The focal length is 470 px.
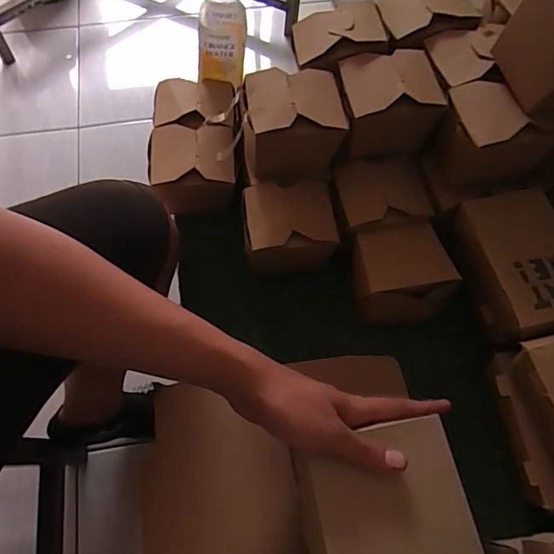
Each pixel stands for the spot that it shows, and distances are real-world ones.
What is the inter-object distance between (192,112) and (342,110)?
0.18 m

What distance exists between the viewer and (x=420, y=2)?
0.54m

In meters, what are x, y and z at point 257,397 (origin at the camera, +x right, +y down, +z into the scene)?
(-0.015, 0.095, 0.376)

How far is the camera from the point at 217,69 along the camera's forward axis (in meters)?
0.59

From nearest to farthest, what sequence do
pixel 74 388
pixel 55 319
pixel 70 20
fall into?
pixel 55 319
pixel 74 388
pixel 70 20

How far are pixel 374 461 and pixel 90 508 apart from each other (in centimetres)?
67.8

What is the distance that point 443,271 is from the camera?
553 millimetres

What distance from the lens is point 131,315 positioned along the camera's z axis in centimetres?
36.6

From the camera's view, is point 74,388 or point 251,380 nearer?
point 251,380

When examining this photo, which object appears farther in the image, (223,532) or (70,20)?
(70,20)

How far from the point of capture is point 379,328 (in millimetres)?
575

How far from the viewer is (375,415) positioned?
0.42 m

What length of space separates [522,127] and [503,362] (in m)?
0.23

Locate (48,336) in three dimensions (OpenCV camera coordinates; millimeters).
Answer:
(-175, 45, 356)

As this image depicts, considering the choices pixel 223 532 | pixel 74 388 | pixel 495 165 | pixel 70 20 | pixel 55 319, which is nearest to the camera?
pixel 55 319

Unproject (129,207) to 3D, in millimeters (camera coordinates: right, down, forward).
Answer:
(-149, -70, 471)

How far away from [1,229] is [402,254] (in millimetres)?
409

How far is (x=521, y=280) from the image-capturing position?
0.48 meters

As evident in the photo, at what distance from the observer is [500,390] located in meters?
0.49

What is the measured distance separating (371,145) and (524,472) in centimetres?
35.7

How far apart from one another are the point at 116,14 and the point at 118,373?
142.5 centimetres

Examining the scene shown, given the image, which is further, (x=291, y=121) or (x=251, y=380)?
(x=291, y=121)

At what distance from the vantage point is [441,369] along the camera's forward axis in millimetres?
557
